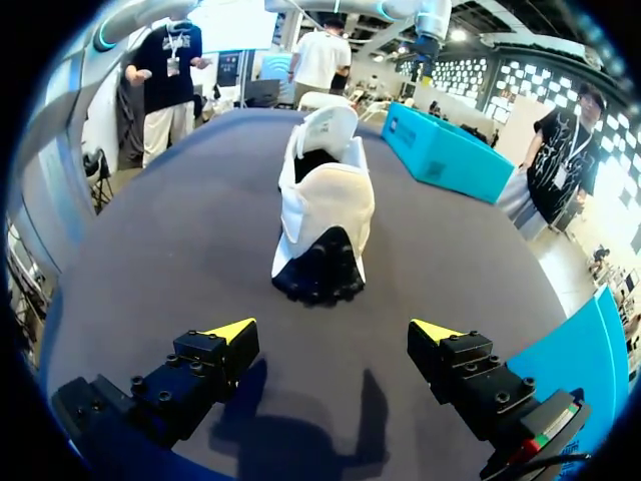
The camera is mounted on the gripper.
Work out how far the spot at pixel (299, 342) is from the camera's viewpoint. [m]
Answer: Around 0.164 meters
From the camera, how far is the spot at pixel (358, 158)? [m]
Answer: Around 0.203 meters
Does the camera see the spot at pixel (363, 206) from a shorter distance than the spot at pixel (254, 202)?
Answer: Yep
Depth reading at the spot at pixel (327, 323)? [m]
Answer: Around 0.182 meters
